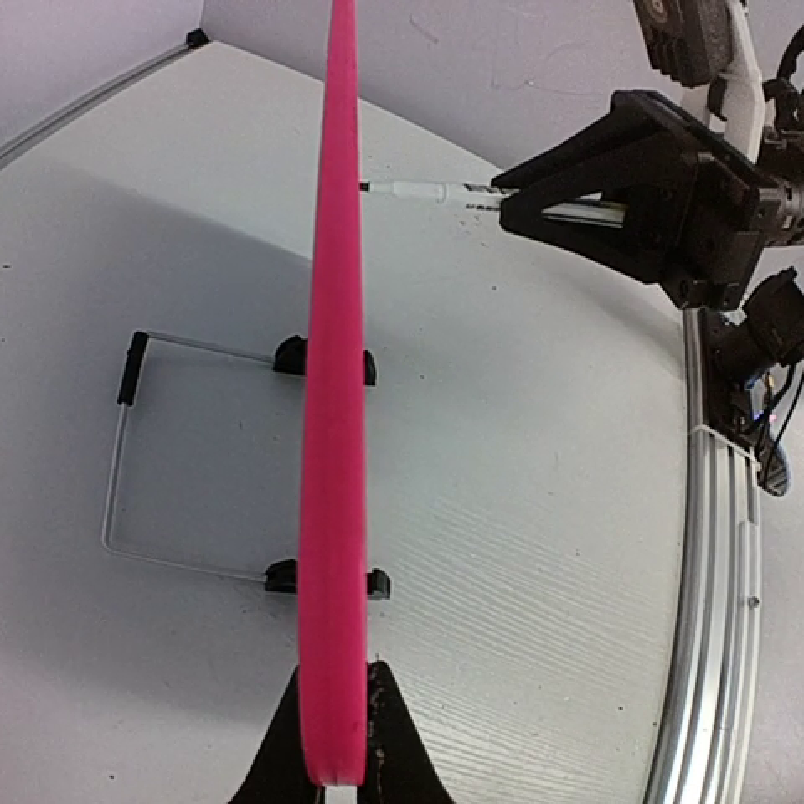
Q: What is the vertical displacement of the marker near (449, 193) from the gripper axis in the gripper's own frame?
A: Up by 6.7 centimetres
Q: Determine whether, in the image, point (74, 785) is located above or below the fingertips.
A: Below
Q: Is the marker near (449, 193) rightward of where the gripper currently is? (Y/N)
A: Y
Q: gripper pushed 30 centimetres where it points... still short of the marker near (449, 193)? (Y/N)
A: N
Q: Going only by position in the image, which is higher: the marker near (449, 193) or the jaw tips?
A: The marker near (449, 193)
